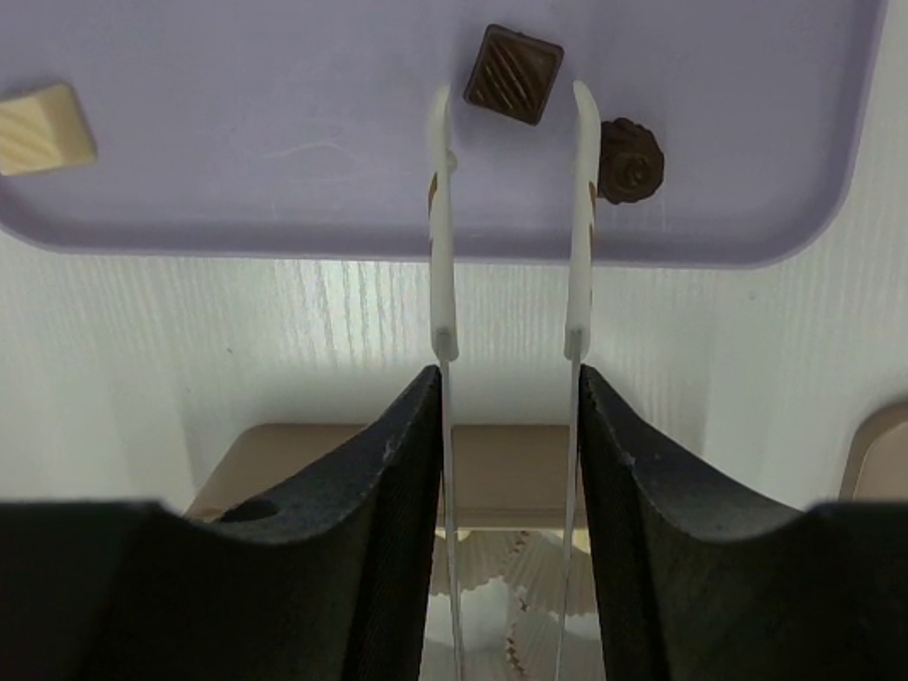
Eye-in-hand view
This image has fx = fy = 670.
In relation to the tan cube at (x=36, y=132), is the dark brown chocolate at (x=514, y=70) right or left in the image? right
Does the dark brown chocolate at (x=514, y=70) stay within the width that fits between gripper fingers opened to 10 mm? No
